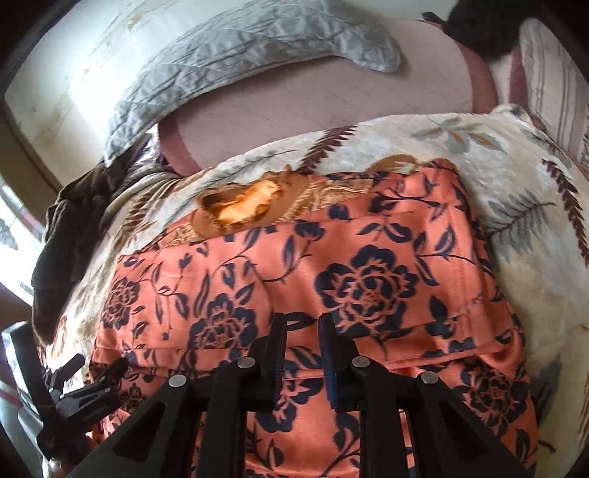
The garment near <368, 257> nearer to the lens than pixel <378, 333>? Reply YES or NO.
NO
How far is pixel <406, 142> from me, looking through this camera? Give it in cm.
Close to 26.2 cm.
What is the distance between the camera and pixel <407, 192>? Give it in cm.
Roughly 18.8 cm.
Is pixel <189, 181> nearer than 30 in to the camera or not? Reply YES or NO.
YES
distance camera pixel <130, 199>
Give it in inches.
16.9 in.
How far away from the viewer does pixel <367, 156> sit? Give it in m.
The camera is 0.268 m from pixel <367, 156>.
